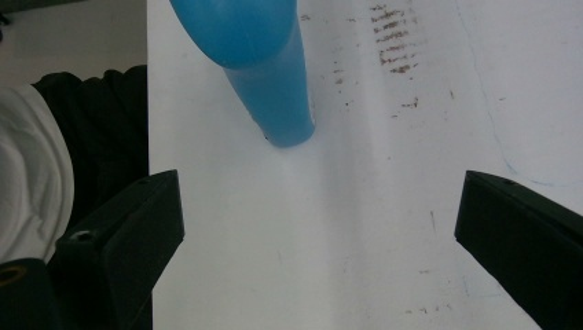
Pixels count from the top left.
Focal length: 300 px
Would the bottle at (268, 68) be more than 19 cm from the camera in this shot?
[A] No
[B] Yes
A
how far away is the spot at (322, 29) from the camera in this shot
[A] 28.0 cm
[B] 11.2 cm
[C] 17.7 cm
A
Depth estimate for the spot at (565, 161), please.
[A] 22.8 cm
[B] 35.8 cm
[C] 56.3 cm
A
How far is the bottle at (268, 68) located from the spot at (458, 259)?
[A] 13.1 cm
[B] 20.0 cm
B
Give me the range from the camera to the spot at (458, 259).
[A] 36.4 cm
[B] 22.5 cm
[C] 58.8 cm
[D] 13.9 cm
B
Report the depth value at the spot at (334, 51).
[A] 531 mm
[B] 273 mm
B
